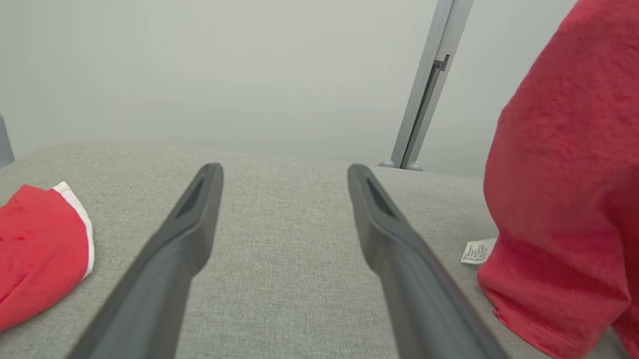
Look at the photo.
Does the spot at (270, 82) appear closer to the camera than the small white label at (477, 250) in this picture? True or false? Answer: False.
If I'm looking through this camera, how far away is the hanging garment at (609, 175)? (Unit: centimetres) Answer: 19.0 centimetres.
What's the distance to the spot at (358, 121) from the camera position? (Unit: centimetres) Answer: 75.9 centimetres.
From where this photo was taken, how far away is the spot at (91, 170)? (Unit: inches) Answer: 14.7 inches.
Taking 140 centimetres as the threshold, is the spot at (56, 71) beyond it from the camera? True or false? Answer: False.
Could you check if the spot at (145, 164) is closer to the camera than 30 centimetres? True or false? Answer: False.
